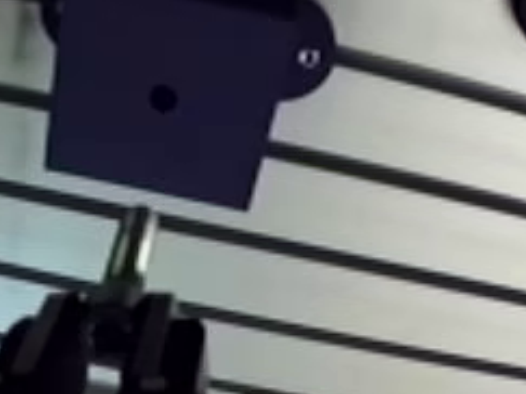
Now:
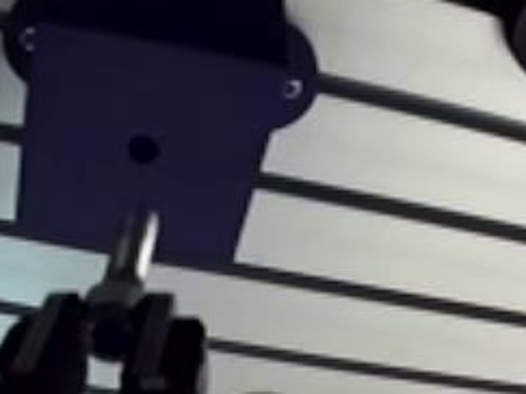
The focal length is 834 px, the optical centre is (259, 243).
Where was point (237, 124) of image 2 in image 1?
[250, 84]
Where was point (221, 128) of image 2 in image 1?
[237, 79]
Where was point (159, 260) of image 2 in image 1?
[184, 231]
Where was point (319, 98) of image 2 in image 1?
[336, 71]
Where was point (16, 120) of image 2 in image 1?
[47, 84]
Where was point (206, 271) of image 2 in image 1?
[230, 243]
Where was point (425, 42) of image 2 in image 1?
[437, 17]
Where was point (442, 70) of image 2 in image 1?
[454, 44]
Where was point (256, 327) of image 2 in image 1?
[278, 302]
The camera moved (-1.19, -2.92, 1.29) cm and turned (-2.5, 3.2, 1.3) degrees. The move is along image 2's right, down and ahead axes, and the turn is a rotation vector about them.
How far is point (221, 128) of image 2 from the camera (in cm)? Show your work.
Same point in image 1: (237, 79)
Lens distortion: small
Corrected for the turn = (237, 79) rotated by (2.5, -3.2, -1.3) degrees = (186, 41)
Disparity in y = 41 - 128 = -87 px
Pixels from centre = 41 - 243 = -202 px
Depth = (focal length × move down - pixels from centre × move ahead) / disparity = (834 × (-2.92) - (-202) × 1.29) / (-87) = (-2435.28 - (-260.58)) / (-87) = -2174.7 / (-87) = 25.0 cm
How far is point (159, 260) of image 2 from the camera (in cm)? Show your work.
Same point in image 1: (184, 231)
Lens distortion: small
Corrected for the turn = (184, 231) rotated by (2.5, -3.2, -1.3) degrees = (136, 197)
Disparity in y = 197 - 260 = -63 px
Pixels from centre = 197 - 243 = -46 px
Depth = (focal length × move down - pixels from centre × move ahead) / disparity = (834 × (-2.92) - (-46) × 1.29) / (-63) = (-2435.28 - (-59.34)) / (-63) = -2375.94 / (-63) = 37.7 cm
